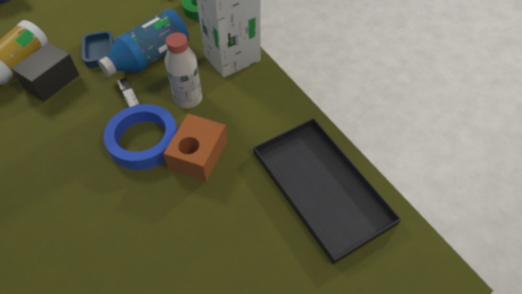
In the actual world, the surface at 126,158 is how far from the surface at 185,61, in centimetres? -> 16.2 cm.
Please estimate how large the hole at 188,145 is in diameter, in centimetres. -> 3.0 cm.
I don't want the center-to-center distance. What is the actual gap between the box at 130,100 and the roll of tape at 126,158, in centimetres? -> 0.5 cm.
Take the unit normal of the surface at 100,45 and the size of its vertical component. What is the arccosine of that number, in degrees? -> 0 degrees.
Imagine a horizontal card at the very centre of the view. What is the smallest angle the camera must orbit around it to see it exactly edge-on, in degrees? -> 55 degrees.
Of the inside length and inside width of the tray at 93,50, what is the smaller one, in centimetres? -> 4.3 cm.
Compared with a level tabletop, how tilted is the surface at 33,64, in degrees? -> 0 degrees.
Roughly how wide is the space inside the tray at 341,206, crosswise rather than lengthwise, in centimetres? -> 10.5 cm.
